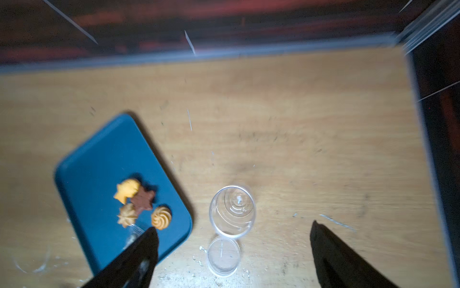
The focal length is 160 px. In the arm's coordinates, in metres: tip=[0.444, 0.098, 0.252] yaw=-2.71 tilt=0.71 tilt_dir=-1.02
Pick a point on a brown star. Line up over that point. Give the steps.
Brown star: at (142, 198)
Spot straight below the gripper: (245, 199)
Offset right in the picture ≈ -0.213 m
Offset up in the picture ≈ 0.000 m
Picture right, in the arm's axes = (cos(yaw), sin(yaw)) = (cos(-2.71), sin(-2.71)) = (-0.908, -0.418)
Picture up, in the arm's axes = (-sin(yaw), cos(yaw)) = (0.418, -0.908)
Move = offset right * picture right + offset up * picture up = -0.213 * (-0.908, -0.418) + 0.000 * (0.418, -0.908) = (0.193, 0.089) m
Goal = tip + move = (0.444, 0.098) + (0.193, 0.089) = (0.637, 0.187) m
Distance to move = sqrt(0.193^2 + 0.089^2) = 0.213 m
Lined up already (within 0.02 m)? 0.213 >= 0.02, so no
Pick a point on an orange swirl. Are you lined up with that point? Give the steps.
Orange swirl: at (162, 216)
Spot straight below the gripper: (245, 199)
Offset right in the picture ≈ -0.171 m
Offset up in the picture ≈ -0.031 m
Picture right, in the arm's axes = (cos(yaw), sin(yaw)) = (cos(-2.71), sin(-2.71)) = (-0.908, -0.418)
Picture up, in the arm's axes = (-sin(yaw), cos(yaw)) = (0.418, -0.908)
Move = offset right * picture right + offset up * picture up = -0.171 * (-0.908, -0.418) + (-0.031) * (0.418, -0.908) = (0.142, 0.100) m
Goal = tip + move = (0.444, 0.098) + (0.142, 0.100) = (0.586, 0.198) m
Distance to move = sqrt(0.142^2 + 0.100^2) = 0.174 m
Lined up (within 0.02 m)? 0.174 >= 0.02, so no
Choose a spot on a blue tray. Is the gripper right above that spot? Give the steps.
Blue tray: at (115, 156)
Spot straight below the gripper: (245, 199)
Offset right in the picture ≈ -0.305 m
Offset up in the picture ≈ 0.086 m
Picture right, in the arm's axes = (cos(yaw), sin(yaw)) = (cos(-2.71), sin(-2.71)) = (-0.908, -0.418)
Picture up, in the arm's axes = (-sin(yaw), cos(yaw)) = (0.418, -0.908)
Move = offset right * picture right + offset up * picture up = -0.305 * (-0.908, -0.418) + 0.086 * (0.418, -0.908) = (0.313, 0.049) m
Goal = tip + move = (0.444, 0.098) + (0.313, 0.049) = (0.757, 0.147) m
Distance to move = sqrt(0.313^2 + 0.049^2) = 0.317 m
Lined up (within 0.02 m)? 0.317 >= 0.02, so no
